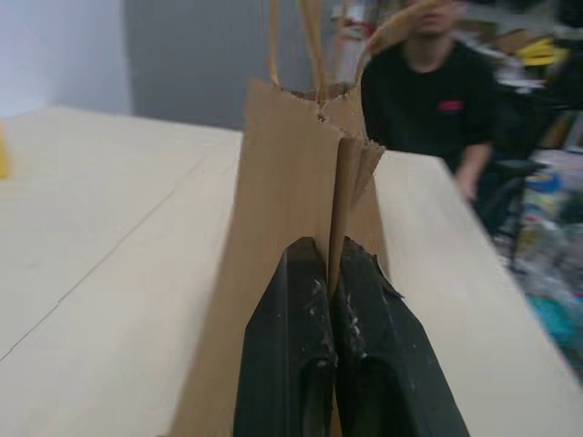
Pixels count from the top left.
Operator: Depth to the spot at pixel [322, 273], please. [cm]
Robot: I'd say 7.1 cm.
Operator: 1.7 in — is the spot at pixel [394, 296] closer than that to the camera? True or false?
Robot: False.
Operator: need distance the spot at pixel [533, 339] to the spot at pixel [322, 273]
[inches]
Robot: Just about 11.8 in.
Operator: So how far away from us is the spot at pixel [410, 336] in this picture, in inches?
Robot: Depth: 2.5 in.
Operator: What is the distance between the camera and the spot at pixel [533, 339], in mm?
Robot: Around 287 mm.
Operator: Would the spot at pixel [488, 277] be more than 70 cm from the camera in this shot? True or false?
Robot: False.
